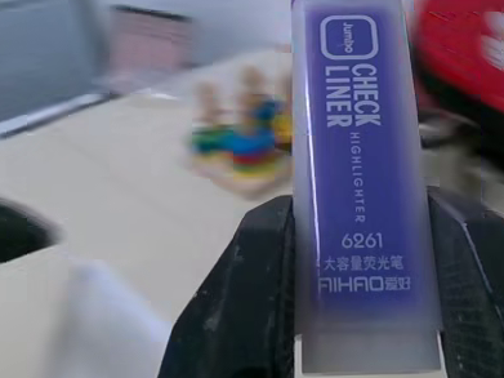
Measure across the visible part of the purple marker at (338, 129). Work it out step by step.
True size ≈ 2.4 cm
Endpoints: (294, 131), (417, 128)
Apparent size = √((417 − 294)² + (131 − 128)²) = 123 px
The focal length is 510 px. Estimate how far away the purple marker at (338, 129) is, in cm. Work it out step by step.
Distance = focal length × true size ÷ apparent size = 510 × 2.4 ÷ 123 = 10.0 cm
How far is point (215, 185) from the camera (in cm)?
53.7
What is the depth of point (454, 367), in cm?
7.8
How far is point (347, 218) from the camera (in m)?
0.088
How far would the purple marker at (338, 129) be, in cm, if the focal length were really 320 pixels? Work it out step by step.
Distance = focal length × true size ÷ apparent size = 320 × 2.4 ÷ 123 = 6.2 cm
